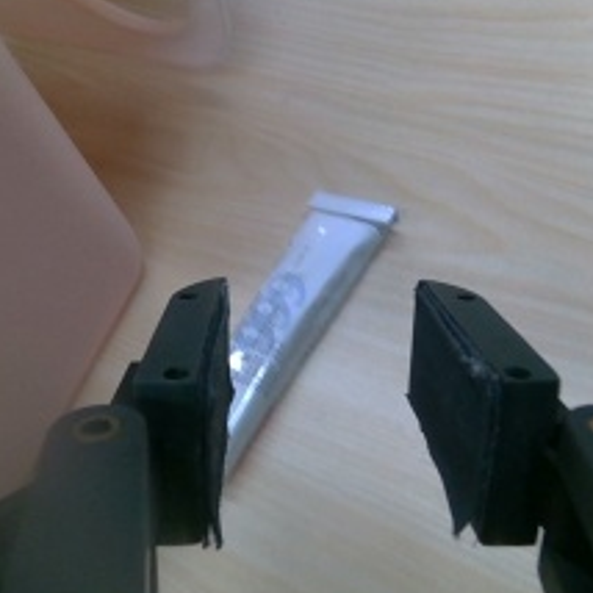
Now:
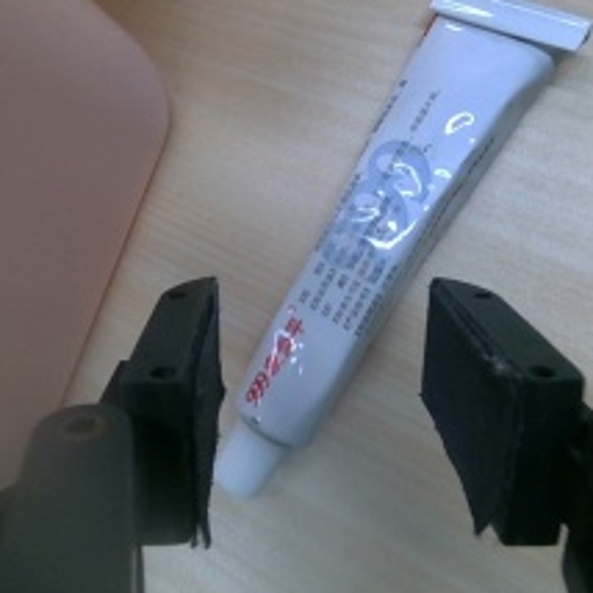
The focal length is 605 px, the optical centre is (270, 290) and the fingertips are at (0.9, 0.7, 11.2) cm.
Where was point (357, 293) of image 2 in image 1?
[259, 366]
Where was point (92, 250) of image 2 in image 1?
[76, 345]
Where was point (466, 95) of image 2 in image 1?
[326, 247]
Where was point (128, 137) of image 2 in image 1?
[112, 271]
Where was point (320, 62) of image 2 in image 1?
[242, 237]
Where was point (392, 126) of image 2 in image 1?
[281, 264]
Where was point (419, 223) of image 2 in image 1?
[299, 321]
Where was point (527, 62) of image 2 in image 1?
[363, 230]
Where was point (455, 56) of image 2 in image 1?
[321, 227]
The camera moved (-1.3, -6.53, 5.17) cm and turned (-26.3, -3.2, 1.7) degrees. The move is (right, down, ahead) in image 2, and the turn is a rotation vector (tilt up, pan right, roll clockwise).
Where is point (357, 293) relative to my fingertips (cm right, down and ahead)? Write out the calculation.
Match in image 1: (259, 366)
Lens distortion: small
Without the rotation = (259, 366) rotated by (26.3, 3.2, -1.7) degrees = (292, 80)
Disparity in y = 80 − 293 = -213 px
Pixels from centre = 80 − 290 = -210 px
Depth = (focal length × move down − pixels from centre × move ahead) / disparity = (605 × (-6.53) − (-210) × 5.17) / (-213) = (-3950.65 − (-1085.7)) / (-213) = -2864.95 / (-213) = 13.5 cm
Right of the camera = (x − centre x) × depth / focal length = (357 − 270) × 13.5 / 605 = 1.9 cm
Down from the camera = (y − centre y) × depth / focal length = (293 − 290) × 13.5 / 605 = 0.1 cm
From the fingertips = (right, down, depth) − fingertips = (1.9, 0.1, 13.5) − (0.9, 0.7, 11.2) = (1.0, -0.6, 2.3) cm
Would closing now pinch that exact spot? no
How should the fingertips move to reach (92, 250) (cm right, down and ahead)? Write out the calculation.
Match in image 1: (76, 345)
Lens distortion: small
Without the rotation = (76, 345) rotated by (26.3, 3.2, -1.7) degrees = (99, 64)
Disparity in y = 64 − 250 = -186 px
Pixels from centre = 64 − 290 = -226 px
Depth = (focal length × move down − pixels from centre × move ahead) / disparity = (605 × (-6.53) − (-226) × 5.17) / (-186) = (-3950.65 − (-1168.42)) / (-186) = -2782.23 / (-186) = 15.0 cm
Right of the camera = (x − centre x) × depth / focal length = (92 − 270) × 15.0 / 605 = -4.4 cm
Down from the camera = (y − centre y) × depth / focal length = (250 − 290) × 15.0 / 605 = -1.0 cm
From the fingertips = (right, down, depth) − fingertips = (-4.4, -1.0, 15.0) − (0.9, 0.7, 11.2) = (-5.3, -1.7, 3.8) cm
Would closing now pinch that exact spot? no
